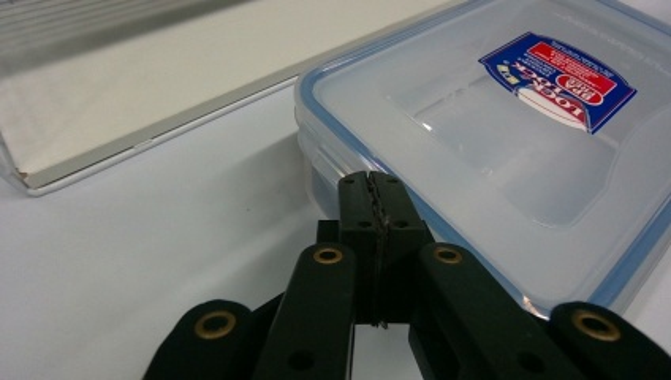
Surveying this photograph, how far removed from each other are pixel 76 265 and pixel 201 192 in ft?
0.20

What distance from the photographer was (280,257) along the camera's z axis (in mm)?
162

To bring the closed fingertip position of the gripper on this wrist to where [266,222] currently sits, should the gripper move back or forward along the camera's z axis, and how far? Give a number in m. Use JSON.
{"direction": "forward", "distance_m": 0.058}

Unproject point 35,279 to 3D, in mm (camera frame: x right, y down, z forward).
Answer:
(-129, 38, 146)

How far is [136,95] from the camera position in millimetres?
195

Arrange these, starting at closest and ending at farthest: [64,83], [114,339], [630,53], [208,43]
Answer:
[114,339] → [630,53] → [64,83] → [208,43]

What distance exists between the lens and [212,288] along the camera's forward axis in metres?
0.15

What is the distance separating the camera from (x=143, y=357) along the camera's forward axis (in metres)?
0.13

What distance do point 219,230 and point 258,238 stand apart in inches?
0.78

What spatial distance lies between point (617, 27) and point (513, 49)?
0.234 feet

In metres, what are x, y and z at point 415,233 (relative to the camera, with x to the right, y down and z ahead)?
(0.018, 0.010, 0.079)

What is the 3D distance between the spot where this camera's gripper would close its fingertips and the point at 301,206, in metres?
0.07

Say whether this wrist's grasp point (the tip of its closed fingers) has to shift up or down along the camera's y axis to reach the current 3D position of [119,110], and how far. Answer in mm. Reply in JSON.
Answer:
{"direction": "up", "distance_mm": 52}

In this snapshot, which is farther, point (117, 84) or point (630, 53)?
point (117, 84)

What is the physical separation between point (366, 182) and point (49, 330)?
0.459ft

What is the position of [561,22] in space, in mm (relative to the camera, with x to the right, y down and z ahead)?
(114, -85, 172)

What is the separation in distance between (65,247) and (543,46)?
9.31 inches

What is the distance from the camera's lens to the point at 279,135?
20.5 centimetres

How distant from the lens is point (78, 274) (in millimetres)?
149

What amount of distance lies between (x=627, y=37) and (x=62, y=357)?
290 millimetres

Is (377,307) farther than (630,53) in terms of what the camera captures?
No

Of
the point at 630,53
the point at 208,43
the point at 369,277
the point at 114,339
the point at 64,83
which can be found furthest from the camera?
the point at 208,43

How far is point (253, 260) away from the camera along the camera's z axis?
160mm

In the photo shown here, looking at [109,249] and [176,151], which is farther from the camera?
[176,151]

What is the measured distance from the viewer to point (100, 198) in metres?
0.17

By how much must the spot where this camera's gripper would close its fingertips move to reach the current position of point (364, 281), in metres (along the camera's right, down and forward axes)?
(-0.003, 0.014, -0.032)

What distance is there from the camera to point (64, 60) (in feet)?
0.67
